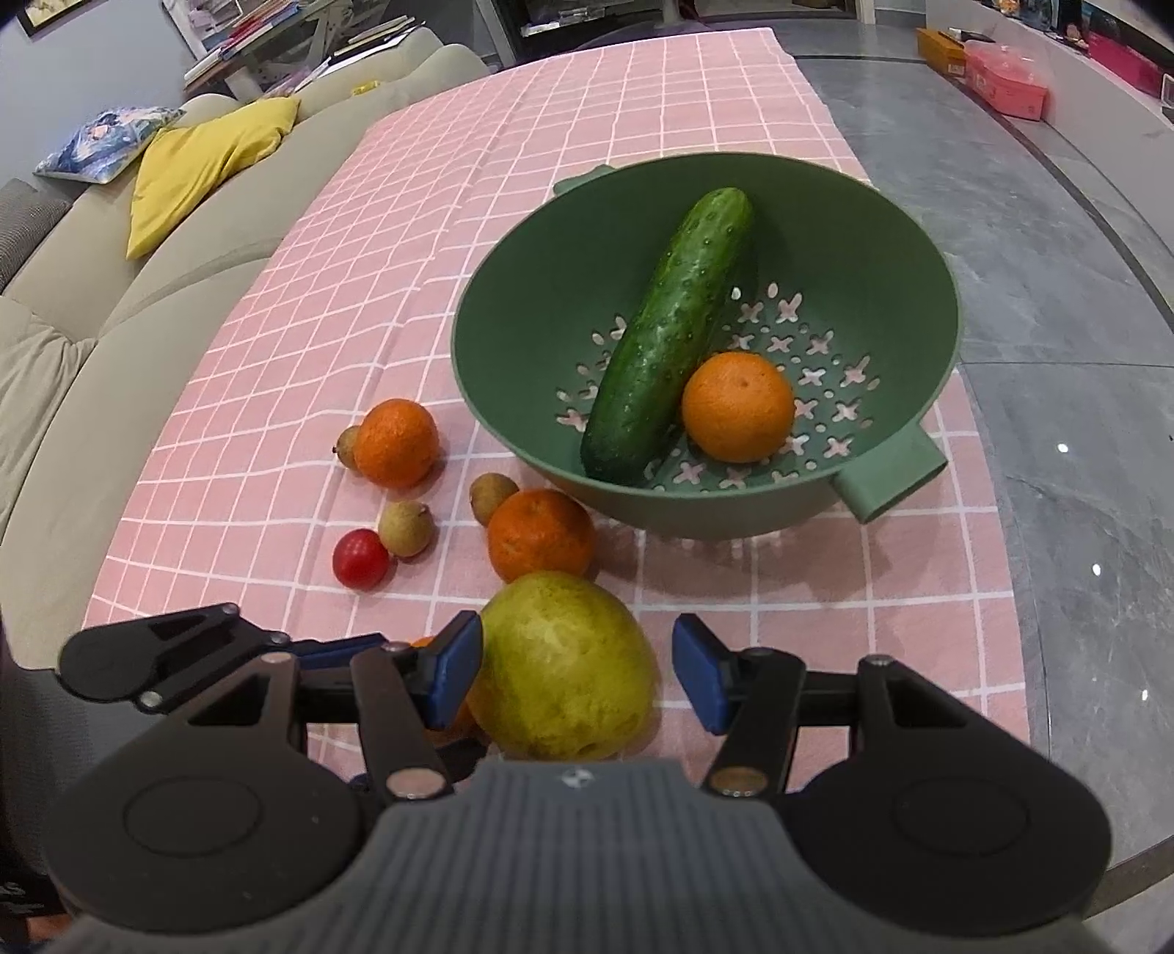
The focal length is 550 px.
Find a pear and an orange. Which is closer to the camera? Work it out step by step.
Pear: at (566, 668), depth: about 15.5 cm
Orange: at (738, 408), depth: about 20.4 cm
Comparison: 15.5 < 20.4
Answer: pear
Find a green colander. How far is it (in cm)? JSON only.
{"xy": [947, 294], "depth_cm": 15.5}
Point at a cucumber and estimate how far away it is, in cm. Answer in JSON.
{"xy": [668, 338], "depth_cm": 22.1}
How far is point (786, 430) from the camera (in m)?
0.209
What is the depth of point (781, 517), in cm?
16.6
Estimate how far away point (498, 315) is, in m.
0.232
